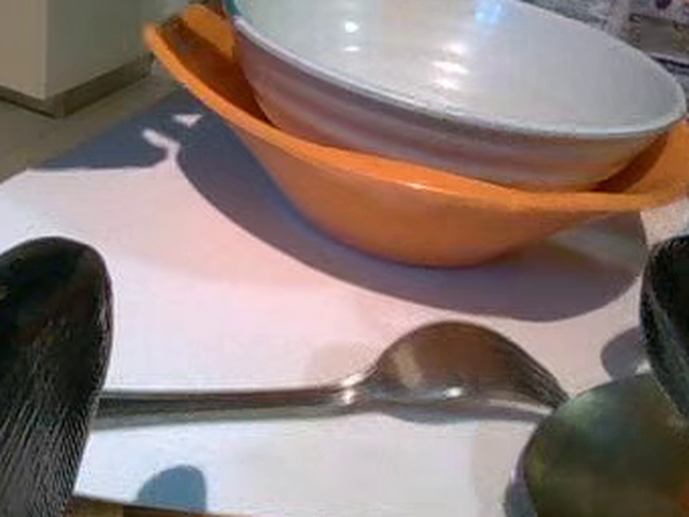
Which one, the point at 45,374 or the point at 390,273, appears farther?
the point at 390,273

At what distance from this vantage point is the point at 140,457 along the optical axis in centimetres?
18.5

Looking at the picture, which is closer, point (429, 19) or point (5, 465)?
point (5, 465)

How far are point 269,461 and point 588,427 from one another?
7.5 centimetres

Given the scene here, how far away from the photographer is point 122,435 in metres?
0.189

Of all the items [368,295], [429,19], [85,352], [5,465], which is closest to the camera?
[5,465]

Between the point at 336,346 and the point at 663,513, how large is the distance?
0.092 m

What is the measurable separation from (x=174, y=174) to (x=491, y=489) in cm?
16.5

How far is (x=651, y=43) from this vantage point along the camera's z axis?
0.411 metres

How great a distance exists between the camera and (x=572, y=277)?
0.283 meters

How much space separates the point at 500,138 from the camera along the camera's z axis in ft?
0.682

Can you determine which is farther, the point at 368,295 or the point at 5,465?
the point at 368,295

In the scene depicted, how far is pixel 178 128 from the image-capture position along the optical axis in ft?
1.083

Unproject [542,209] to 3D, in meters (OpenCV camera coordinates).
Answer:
(0.050, -0.013, 0.208)

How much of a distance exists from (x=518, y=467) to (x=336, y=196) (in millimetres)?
88

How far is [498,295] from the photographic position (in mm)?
267

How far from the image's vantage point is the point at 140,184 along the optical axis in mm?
290

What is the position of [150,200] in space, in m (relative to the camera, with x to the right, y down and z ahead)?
(-0.067, -0.020, 0.282)

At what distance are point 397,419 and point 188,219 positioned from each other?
4.24 inches

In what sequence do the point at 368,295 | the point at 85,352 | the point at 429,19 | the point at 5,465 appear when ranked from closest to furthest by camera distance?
1. the point at 5,465
2. the point at 85,352
3. the point at 368,295
4. the point at 429,19

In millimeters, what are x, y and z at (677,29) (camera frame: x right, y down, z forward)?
(166, -114, 405)

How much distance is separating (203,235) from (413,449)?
0.350ft

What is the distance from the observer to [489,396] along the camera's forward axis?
0.211 metres
